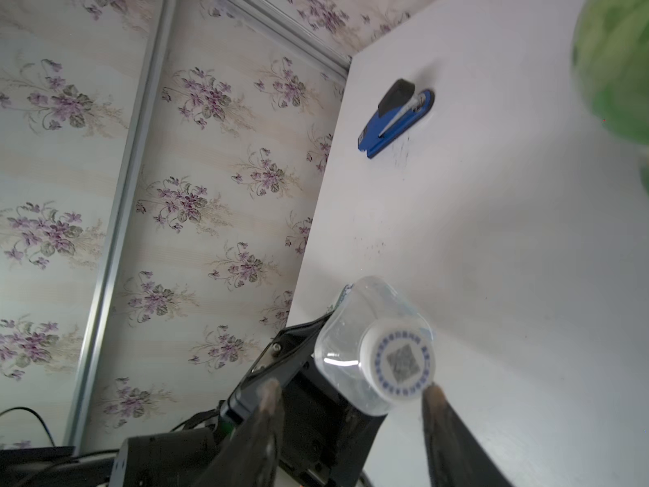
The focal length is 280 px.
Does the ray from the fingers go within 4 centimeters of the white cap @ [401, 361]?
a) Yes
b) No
a) Yes
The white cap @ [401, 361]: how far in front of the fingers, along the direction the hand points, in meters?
0.021 meters
